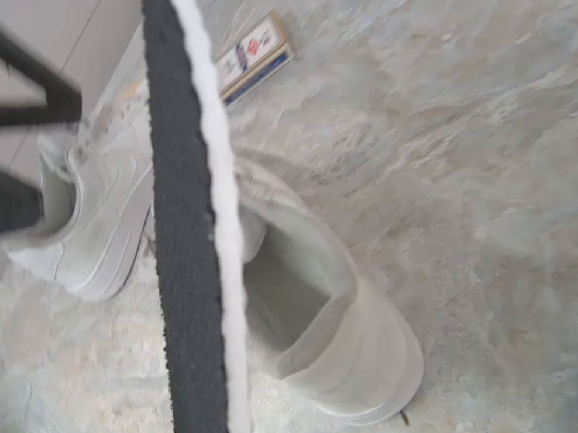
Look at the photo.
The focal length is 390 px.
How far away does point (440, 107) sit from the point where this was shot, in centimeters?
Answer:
around 33.4 centimeters
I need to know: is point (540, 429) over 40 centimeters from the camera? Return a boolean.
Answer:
false
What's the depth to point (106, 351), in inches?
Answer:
around 15.4 inches
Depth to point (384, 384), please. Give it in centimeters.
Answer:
around 20.2 centimeters
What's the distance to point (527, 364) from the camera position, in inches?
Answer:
around 9.1 inches
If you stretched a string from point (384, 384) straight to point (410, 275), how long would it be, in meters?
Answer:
around 0.097 meters
